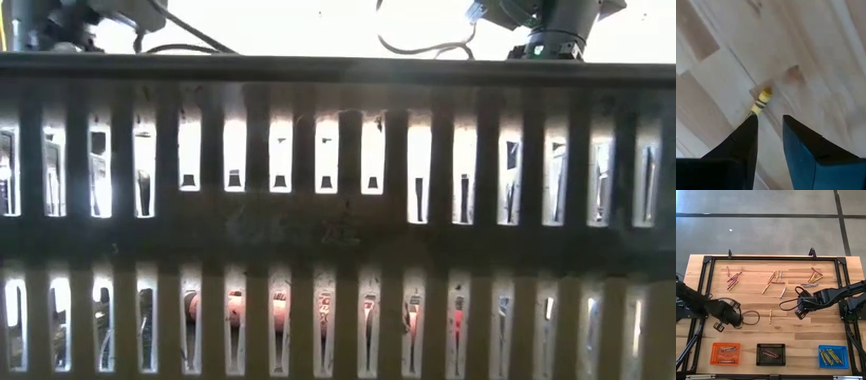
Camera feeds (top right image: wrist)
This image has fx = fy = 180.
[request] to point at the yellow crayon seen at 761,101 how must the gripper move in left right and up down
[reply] Left 0.2 inches and up 0.0 inches
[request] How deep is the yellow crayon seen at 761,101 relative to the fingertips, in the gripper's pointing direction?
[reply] 1.4 inches
